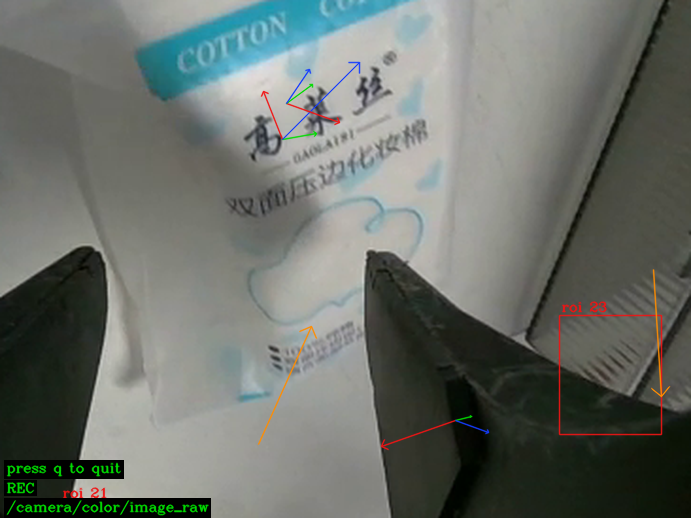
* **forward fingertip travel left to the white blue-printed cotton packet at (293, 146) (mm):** 17
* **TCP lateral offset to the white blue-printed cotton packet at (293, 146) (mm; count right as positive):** +12
